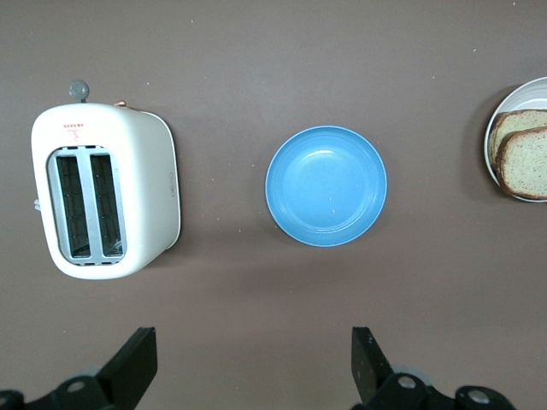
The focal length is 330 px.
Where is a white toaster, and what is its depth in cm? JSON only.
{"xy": [105, 158], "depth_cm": 41.8}
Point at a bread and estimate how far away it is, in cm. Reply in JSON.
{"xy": [521, 161], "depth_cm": 51.1}
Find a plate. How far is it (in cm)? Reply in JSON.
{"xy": [326, 177], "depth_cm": 55.2}
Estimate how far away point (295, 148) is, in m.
0.54
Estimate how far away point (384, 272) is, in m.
0.59
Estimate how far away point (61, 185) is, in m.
0.41
